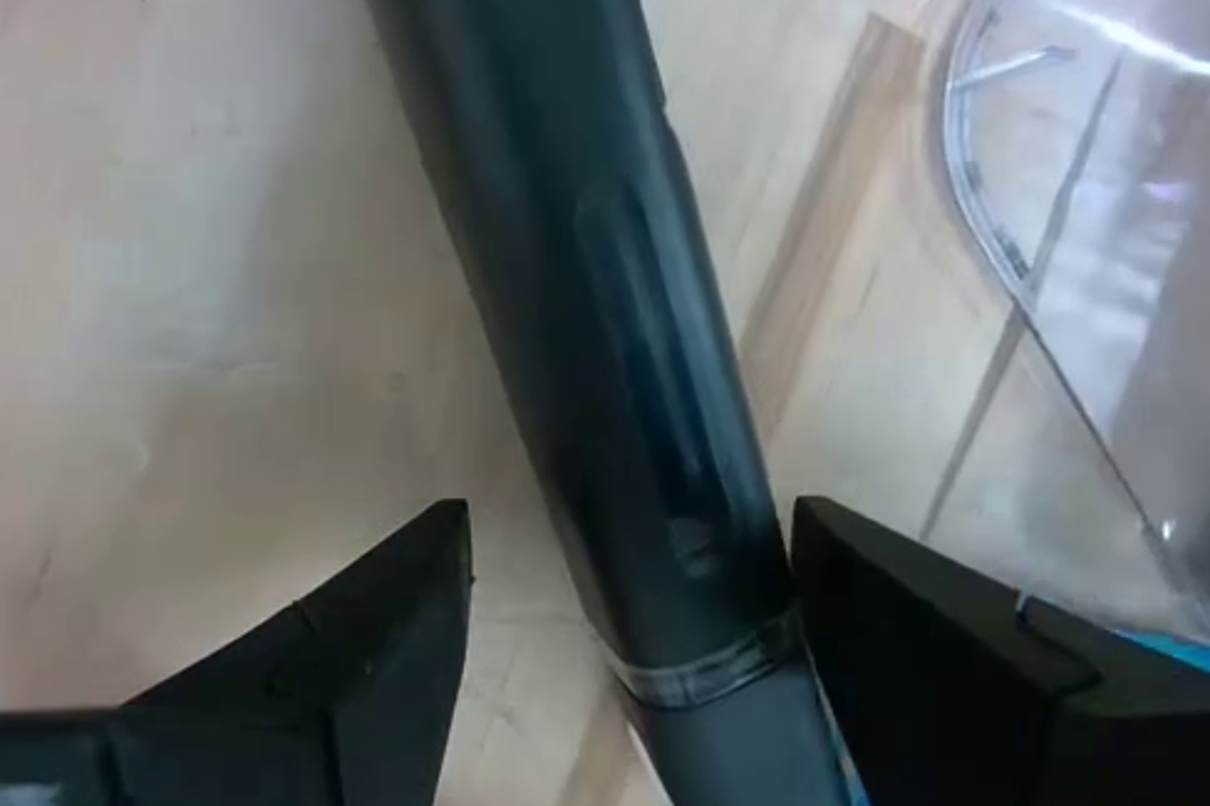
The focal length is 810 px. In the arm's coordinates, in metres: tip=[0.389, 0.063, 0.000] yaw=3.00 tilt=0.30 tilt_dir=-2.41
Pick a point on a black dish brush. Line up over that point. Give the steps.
Black dish brush: pixel (628, 460)
Spot straight below the gripper: (651, 545)
Gap right in the picture ≈ -0.004 m
Gap up in the picture ≈ 0.013 m
Picture right, in the arm's axes = (cos(yaw), sin(yaw)) = (cos(3.00), sin(3.00)) = (-0.990, 0.141)
Picture up, in the arm's axes = (-sin(yaw), cos(yaw)) = (-0.141, -0.990)
Move = gap right · picture right + gap up · picture up = -0.004 · (-0.990, 0.141) + 0.013 · (-0.141, -0.990) = (0.002, -0.013) m
Goal = tip + move = (0.389, 0.063) + (0.002, -0.013) = (0.391, 0.050) m
Length of the move = √(0.002² + (-0.013)²) = 0.013 m
Lined up before the move (within 0.02 m)? 0.013 < 0.02, so yes
